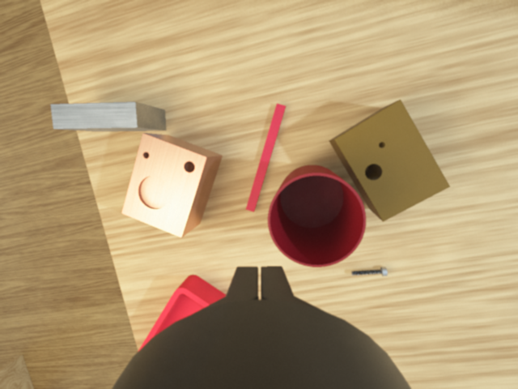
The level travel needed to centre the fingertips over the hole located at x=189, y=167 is 4.2 inches.
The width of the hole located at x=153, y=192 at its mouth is 1.5 inches.
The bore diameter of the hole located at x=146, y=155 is 0.3 inches.
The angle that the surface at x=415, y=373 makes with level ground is 0°.
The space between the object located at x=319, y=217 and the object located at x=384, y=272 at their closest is 2.5 inches.
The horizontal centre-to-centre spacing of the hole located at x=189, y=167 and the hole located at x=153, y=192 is 2.0 inches.
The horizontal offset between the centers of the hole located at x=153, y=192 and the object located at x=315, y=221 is 6.7 inches.
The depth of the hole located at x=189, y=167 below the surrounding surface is 0.7 inches.
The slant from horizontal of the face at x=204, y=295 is 89°.
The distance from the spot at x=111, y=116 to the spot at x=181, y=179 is 3.8 inches.
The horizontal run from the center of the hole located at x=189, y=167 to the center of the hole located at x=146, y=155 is 1.9 inches.
